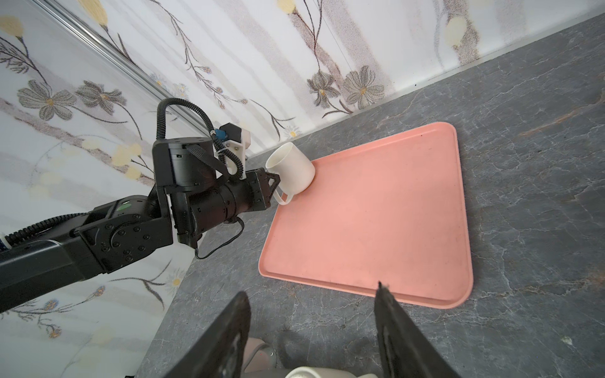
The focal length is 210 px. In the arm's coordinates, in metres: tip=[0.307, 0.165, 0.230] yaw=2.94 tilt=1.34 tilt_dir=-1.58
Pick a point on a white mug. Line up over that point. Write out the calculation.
White mug: pixel (291, 170)
Spot straight below the gripper: (447, 365)
Offset right in the image ≈ -0.157 m
Offset up in the image ≈ 0.322 m
Image right, in the arm's axes = (cos(yaw), sin(yaw)) = (cos(2.94), sin(2.94)) = (-0.980, 0.200)
Image up, in the arm's axes = (-sin(yaw), cos(yaw)) = (-0.200, -0.980)
Move = offset right × image right + offset up × image up = -0.157 × (-0.980, 0.200) + 0.322 × (-0.200, -0.980) = (0.089, -0.347) m
Target = tip + move = (0.307, 0.165) + (0.089, -0.347) = (0.396, -0.182) m
Distance to move = √(0.089² + (-0.347)²) = 0.358 m
Lined up to begin with (within 0.02 m)? 0.358 ≥ 0.02, so no
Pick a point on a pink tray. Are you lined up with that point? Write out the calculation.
Pink tray: pixel (377, 213)
Spot straight below the gripper: (447, 365)
Offset right in the image ≈ -0.023 m
Offset up in the image ≈ 0.187 m
Image right, in the arm's axes = (cos(yaw), sin(yaw)) = (cos(2.94), sin(2.94)) = (-0.980, 0.200)
Image up, in the arm's axes = (-sin(yaw), cos(yaw)) = (-0.200, -0.980)
Move = offset right × image right + offset up × image up = -0.023 × (-0.980, 0.200) + 0.187 × (-0.200, -0.980) = (-0.015, -0.188) m
Target = tip + move = (0.307, 0.165) + (-0.015, -0.188) = (0.292, -0.023) m
Distance to move = √((-0.015)² + (-0.188)²) = 0.189 m
Lined up (within 0.02 m)? 0.189 ≥ 0.02, so no
